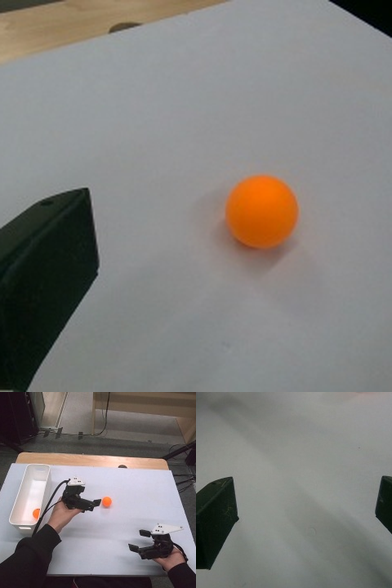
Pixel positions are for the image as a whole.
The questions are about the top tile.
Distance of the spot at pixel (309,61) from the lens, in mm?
Approximately 338 millimeters.
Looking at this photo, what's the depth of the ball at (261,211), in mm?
Roughly 181 millimeters from the viewpoint.
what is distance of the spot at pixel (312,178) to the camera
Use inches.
Close to 9.6 inches.
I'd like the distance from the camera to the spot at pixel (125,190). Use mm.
It's about 218 millimeters away.
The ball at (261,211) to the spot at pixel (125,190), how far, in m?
About 0.085 meters, straight-line.
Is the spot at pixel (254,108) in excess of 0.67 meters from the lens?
nope
